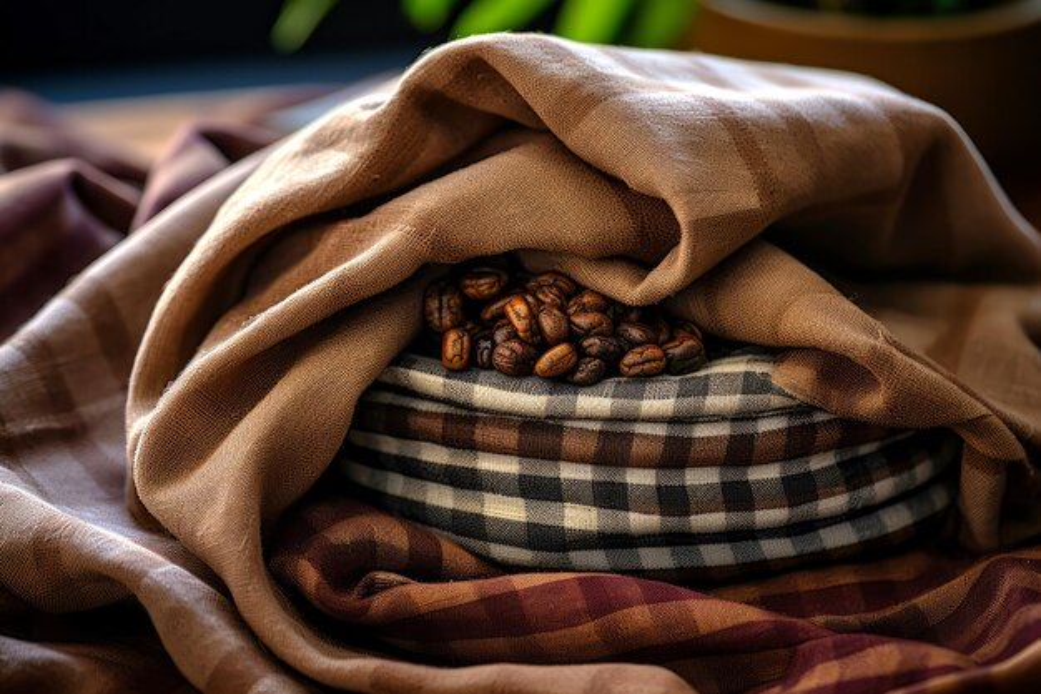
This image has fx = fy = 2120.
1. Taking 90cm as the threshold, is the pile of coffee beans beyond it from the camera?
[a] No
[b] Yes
a
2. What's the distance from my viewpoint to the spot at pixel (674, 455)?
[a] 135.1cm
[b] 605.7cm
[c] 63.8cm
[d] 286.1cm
c
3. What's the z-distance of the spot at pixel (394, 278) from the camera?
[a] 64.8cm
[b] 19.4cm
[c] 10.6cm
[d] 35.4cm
a
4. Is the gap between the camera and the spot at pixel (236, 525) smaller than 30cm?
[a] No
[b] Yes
a
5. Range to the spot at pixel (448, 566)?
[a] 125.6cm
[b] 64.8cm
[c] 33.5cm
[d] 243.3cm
b
